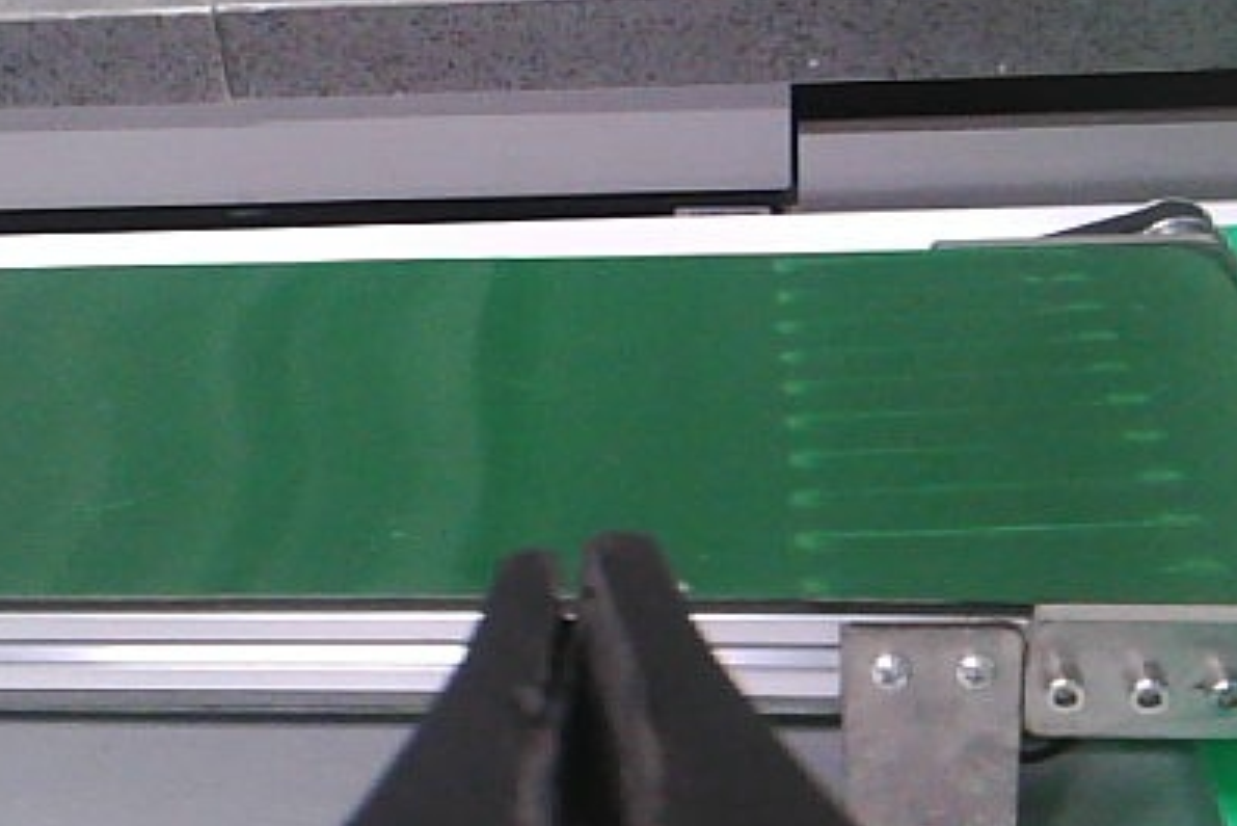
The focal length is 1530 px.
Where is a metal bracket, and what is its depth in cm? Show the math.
Location: (926, 687)
Opposite edges: (845, 758), (1017, 758)
Apparent span = 1017 − 845 = 172 px
Actual span ≈ 3.2 cm
Distance = focal length × actual span ÷ apparent span = 1530 × 3.2 ÷ 172 = 28.5 cm
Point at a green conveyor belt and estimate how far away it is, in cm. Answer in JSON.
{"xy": [1045, 422], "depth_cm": 34.1}
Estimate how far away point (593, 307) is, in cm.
40.4
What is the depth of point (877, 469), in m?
0.33
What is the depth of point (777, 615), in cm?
29.2
